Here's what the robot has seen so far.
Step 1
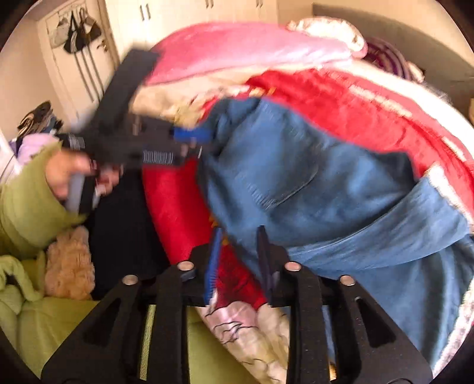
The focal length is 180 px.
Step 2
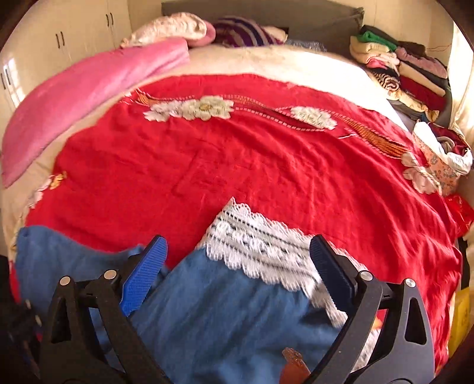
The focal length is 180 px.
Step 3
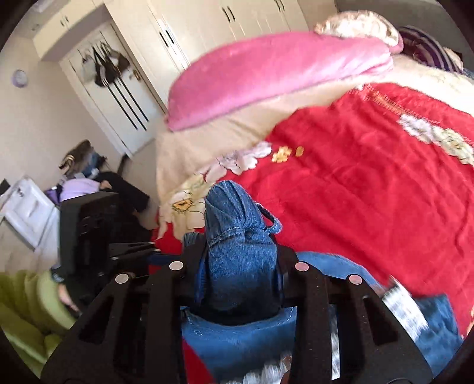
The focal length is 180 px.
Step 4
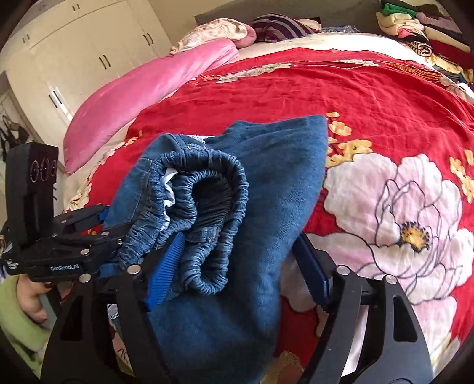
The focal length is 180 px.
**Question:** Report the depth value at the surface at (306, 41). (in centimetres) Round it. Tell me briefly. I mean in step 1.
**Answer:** The camera is 57 centimeters from the surface at (306, 41).

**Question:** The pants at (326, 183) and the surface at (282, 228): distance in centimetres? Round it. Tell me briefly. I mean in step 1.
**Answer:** I'd say 6 centimeters.

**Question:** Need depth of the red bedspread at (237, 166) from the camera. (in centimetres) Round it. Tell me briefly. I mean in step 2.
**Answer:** Somewhere near 25 centimeters.

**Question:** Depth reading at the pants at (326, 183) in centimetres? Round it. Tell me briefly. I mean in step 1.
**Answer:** It's 16 centimeters away.

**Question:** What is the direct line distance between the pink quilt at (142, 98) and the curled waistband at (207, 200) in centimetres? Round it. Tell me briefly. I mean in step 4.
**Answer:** Straight line: 72 centimeters.

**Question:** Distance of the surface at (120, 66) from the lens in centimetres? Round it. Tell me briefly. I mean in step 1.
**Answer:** Roughly 9 centimeters.

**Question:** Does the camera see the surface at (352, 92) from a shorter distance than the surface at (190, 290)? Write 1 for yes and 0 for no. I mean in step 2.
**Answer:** 0

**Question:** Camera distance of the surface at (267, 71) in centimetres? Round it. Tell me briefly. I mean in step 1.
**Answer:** I'd estimate 40 centimeters.

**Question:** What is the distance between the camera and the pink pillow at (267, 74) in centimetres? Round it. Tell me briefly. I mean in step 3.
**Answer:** It's about 50 centimeters away.

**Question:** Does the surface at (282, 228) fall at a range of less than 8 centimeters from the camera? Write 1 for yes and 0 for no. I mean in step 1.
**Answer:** 0

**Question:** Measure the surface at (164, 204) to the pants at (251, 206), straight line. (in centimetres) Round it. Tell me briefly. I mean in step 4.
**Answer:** About 5 centimeters, straight-line.

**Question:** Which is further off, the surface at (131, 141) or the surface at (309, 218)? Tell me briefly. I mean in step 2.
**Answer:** The surface at (131, 141) is farther.

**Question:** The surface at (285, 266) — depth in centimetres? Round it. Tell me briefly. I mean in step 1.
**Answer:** Roughly 8 centimeters.

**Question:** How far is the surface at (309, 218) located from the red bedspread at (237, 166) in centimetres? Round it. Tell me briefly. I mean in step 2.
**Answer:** Just about 12 centimeters.

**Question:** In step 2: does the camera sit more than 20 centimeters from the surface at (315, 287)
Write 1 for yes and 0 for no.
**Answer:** 0

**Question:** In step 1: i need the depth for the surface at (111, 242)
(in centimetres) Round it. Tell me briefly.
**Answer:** Looks like 18 centimeters.

